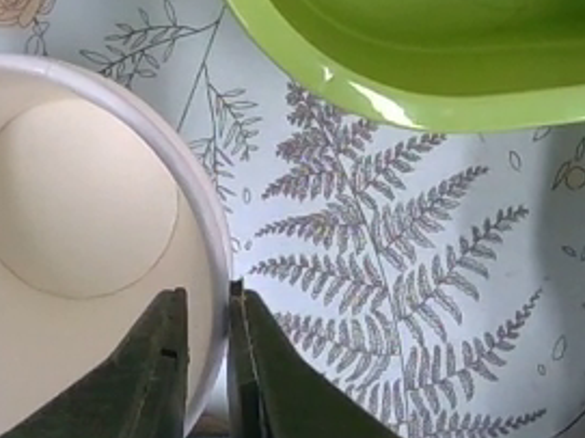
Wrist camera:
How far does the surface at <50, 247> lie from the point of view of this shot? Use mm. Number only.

219

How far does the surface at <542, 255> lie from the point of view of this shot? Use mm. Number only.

291

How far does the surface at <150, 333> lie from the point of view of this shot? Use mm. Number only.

119

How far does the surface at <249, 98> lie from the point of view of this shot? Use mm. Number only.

270

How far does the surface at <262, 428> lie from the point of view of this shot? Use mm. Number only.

89

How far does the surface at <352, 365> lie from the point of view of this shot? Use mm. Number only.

293

